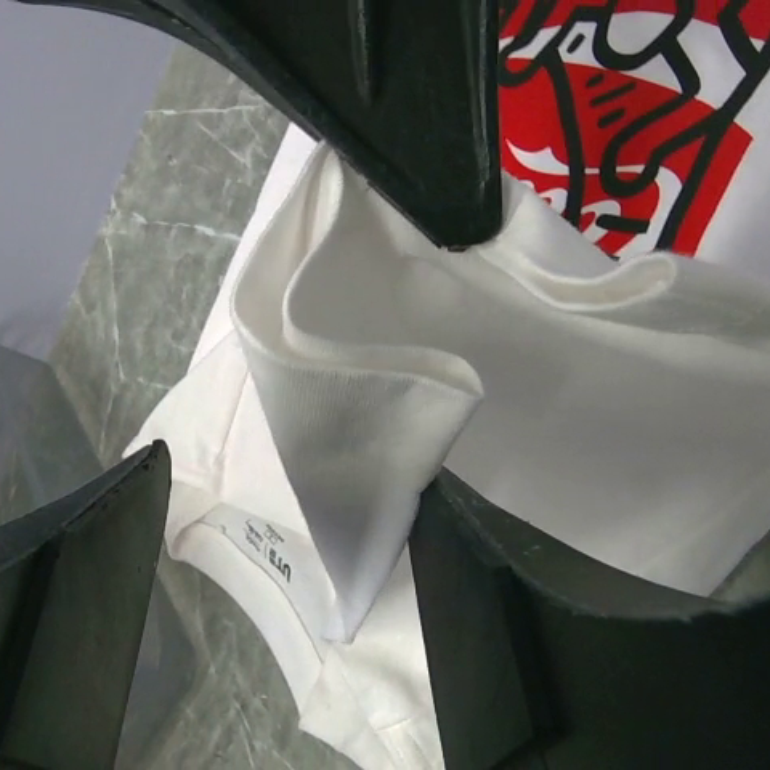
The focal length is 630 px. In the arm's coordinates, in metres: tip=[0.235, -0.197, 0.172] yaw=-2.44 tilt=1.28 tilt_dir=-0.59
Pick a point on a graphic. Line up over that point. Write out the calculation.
Graphic: pixel (624, 95)
Going straight down, the gripper lands at: (553, 514)
Offset right in the picture ≈ 0.053 m
Offset up in the picture ≈ 0.177 m
Picture right, in the arm's axes = (cos(yaw), sin(yaw)) = (cos(-2.44), sin(-2.44)) = (-0.764, -0.645)
Picture up, in the arm's axes = (-sin(yaw), cos(yaw)) = (0.645, -0.764)
Move = offset right × picture right + offset up × picture up = 0.053 × (-0.764, -0.645) + 0.177 × (0.645, -0.764) = (0.074, -0.169) m
New position = tip + move = (0.235, -0.197) + (0.074, -0.169) = (0.309, -0.366) m
Distance to move = √(0.074² + (-0.169)²) = 0.184 m
Lined up before moving (within 0.02 m)? 0.184 ≥ 0.02, so no
